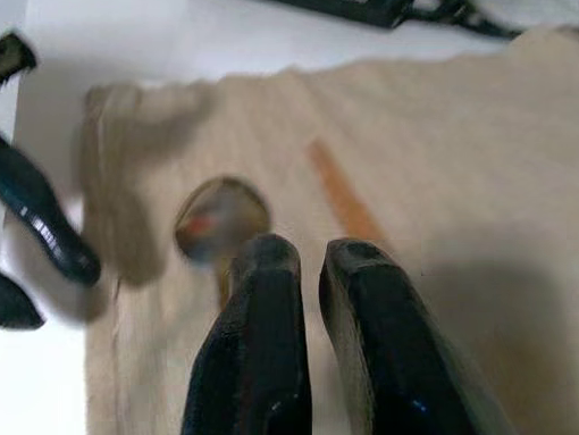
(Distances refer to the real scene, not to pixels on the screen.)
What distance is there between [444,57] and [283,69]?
0.126m

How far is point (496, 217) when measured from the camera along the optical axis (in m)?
0.204

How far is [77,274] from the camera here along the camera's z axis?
0.460 feet

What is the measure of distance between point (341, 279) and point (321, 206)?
124mm

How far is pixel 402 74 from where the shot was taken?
0.319 meters

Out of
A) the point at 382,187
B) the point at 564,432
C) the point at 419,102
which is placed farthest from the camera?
the point at 419,102

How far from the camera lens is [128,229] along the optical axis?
0.609 ft

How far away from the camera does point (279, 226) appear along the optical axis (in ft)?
0.625

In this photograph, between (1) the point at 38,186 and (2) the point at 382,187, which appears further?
(2) the point at 382,187

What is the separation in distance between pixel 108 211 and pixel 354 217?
0.107m

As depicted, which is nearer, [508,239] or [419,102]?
[508,239]

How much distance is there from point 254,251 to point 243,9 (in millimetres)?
396

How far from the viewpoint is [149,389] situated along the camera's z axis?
0.450 ft

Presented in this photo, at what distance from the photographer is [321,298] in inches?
3.84

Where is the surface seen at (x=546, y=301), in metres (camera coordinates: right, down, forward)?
(0.094, 0.031, 0.169)

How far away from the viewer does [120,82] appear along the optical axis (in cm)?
31.4

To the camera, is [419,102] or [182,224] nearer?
[182,224]

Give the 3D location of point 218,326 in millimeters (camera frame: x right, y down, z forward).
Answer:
(-11, 17, 69)

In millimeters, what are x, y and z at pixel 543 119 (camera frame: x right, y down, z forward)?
(148, -57, 270)

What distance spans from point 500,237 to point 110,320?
157 millimetres

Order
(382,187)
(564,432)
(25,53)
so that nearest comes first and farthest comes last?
(564,432) → (25,53) → (382,187)

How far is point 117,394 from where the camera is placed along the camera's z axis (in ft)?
0.447

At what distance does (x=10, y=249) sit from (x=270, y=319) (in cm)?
16.5
